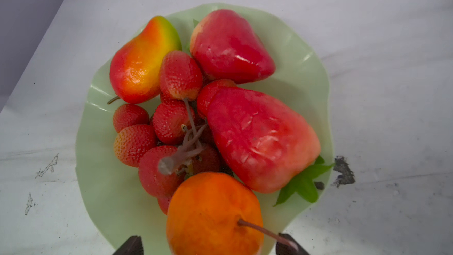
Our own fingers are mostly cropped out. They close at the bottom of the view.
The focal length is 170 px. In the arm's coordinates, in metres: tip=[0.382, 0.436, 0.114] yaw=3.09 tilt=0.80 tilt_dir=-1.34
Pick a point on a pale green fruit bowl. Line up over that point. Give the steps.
Pale green fruit bowl: pixel (125, 213)
Spot straight below the gripper: (205, 243)
Gap right in the image ≈ -0.086 m
Gap up in the image ≈ 0.011 m
Image right, in the arm's axes = (cos(yaw), sin(yaw)) = (cos(3.09), sin(3.09)) = (-0.999, 0.052)
Image up, in the arm's axes = (-sin(yaw), cos(yaw)) = (-0.052, -0.999)
Move = gap right × image right + gap up × image up = -0.086 × (-0.999, 0.052) + 0.011 × (-0.052, -0.999) = (0.085, -0.015) m
Target = tip + move = (0.382, 0.436) + (0.085, -0.015) = (0.467, 0.421) m
Length of the move = √(0.085² + (-0.015)²) = 0.086 m
Already lined up (within 0.02 m)? 0.086 ≥ 0.02, so no
